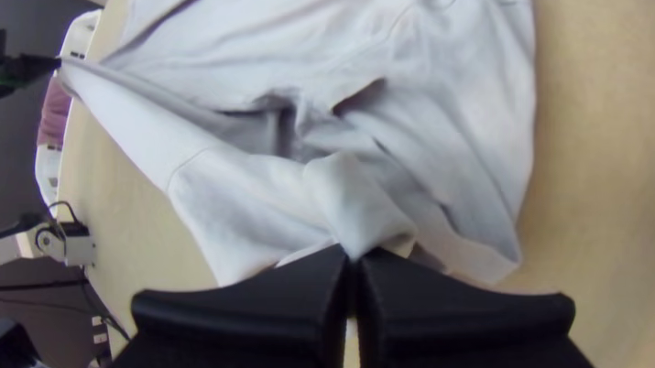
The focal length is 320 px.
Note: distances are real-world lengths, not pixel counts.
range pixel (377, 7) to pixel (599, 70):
165 millimeters
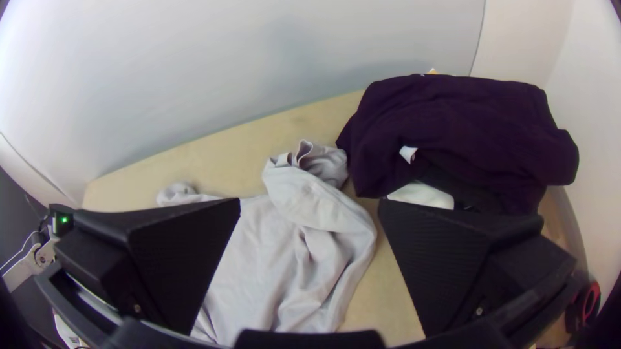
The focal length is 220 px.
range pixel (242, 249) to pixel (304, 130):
255 millimeters
